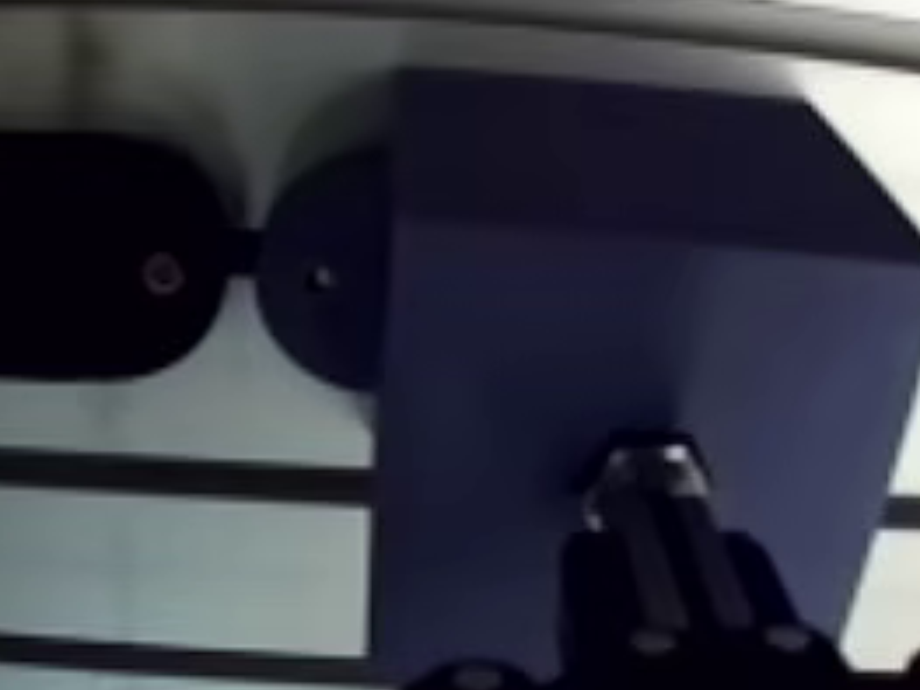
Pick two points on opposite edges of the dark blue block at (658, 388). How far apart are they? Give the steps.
Actual span ≈ 7.3 cm
Opposite edges: (384, 373), (911, 402)
Apparent span = √((911 - 384)² + (402 - 373)²) = 528 px
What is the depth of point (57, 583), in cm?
28.2
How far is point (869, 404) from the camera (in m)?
0.179
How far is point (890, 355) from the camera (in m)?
0.174
